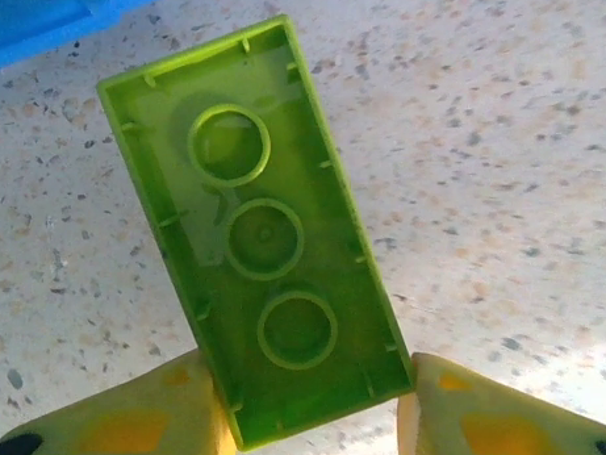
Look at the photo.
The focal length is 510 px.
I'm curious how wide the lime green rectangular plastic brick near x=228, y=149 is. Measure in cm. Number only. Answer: 3.1
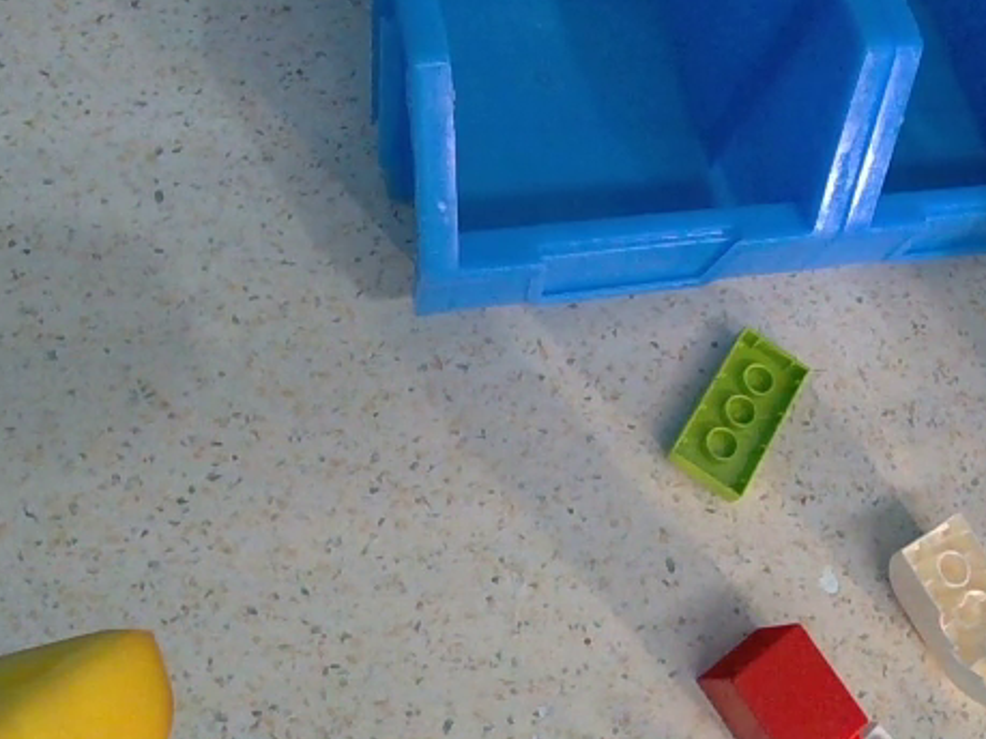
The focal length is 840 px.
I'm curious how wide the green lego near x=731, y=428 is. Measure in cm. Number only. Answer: 3.0
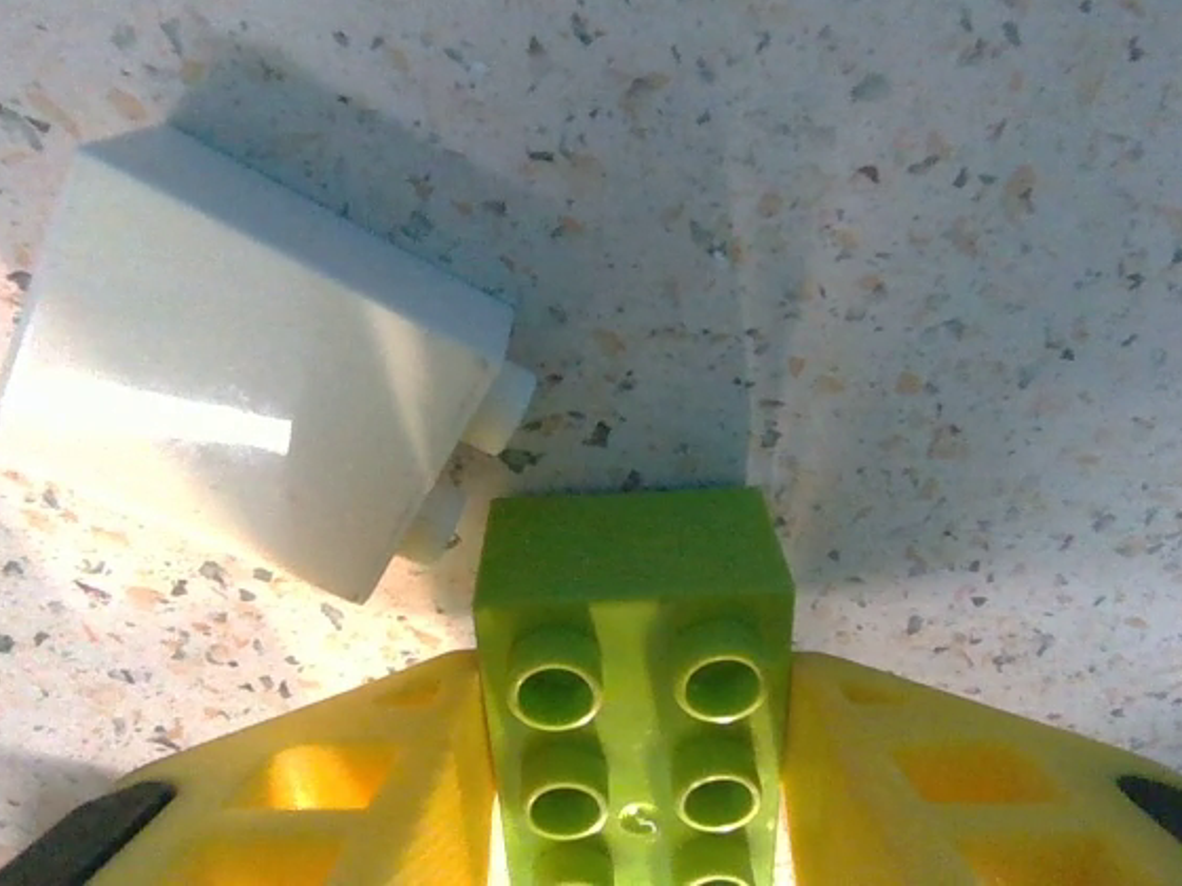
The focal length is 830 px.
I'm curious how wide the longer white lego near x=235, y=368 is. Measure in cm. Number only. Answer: 3.8
